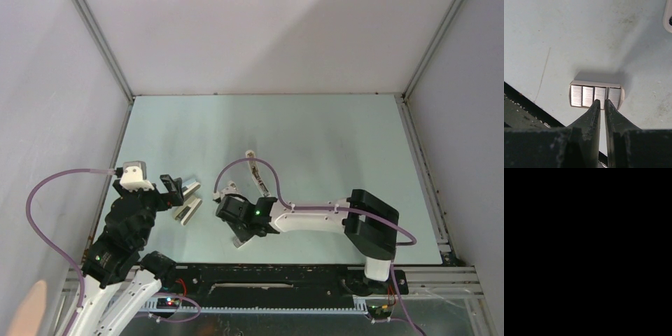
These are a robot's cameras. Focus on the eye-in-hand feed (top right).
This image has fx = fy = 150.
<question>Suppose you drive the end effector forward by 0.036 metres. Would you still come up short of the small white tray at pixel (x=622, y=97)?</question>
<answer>nope</answer>
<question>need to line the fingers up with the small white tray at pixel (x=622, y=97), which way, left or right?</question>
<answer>right</answer>
